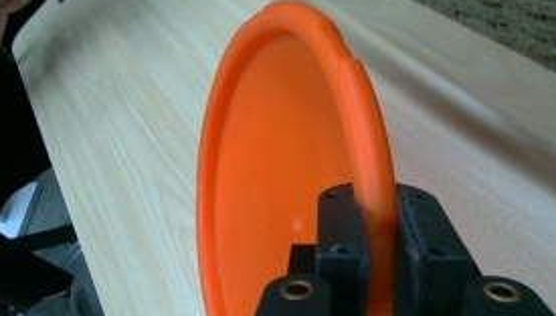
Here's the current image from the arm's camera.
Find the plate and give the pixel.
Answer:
x=286, y=177
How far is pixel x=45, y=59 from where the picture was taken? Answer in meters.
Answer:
0.469
